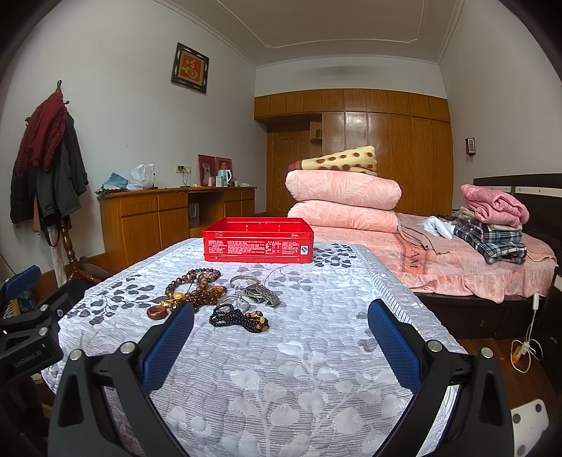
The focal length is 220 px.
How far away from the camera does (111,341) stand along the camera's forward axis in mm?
168

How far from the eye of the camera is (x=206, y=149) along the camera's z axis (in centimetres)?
268.9

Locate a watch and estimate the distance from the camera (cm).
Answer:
(263, 294), 29.4 cm

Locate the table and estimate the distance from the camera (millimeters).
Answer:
(315, 352), 196 millimeters

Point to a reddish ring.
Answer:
(156, 312)

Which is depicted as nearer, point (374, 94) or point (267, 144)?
point (374, 94)

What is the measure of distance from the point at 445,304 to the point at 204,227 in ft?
6.979

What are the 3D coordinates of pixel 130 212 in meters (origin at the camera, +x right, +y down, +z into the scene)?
(-1.164, -0.213, 1.371)

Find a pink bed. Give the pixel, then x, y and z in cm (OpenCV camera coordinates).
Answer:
[456,260], at (78.6, 9.4, 73.0)

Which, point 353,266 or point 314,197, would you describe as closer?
point 353,266

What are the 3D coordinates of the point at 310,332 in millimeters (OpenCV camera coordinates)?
(34, 106, 228)

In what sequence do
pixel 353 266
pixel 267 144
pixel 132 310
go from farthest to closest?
pixel 267 144 > pixel 353 266 > pixel 132 310

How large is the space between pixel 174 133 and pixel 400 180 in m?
3.318

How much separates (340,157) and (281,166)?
3.321 meters

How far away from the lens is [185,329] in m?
0.095

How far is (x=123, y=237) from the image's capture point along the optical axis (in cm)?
133.5

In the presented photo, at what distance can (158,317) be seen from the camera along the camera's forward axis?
0.230 meters

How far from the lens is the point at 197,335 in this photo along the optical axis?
213 millimetres

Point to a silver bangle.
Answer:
[243, 280]

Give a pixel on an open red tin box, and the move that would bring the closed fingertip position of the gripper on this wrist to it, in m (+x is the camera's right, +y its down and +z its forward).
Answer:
[258,239], offset (-0.047, -0.037, 0.320)

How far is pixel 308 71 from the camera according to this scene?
3.150 m

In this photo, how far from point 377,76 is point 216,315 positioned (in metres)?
4.250

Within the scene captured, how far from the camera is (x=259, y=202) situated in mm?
4291
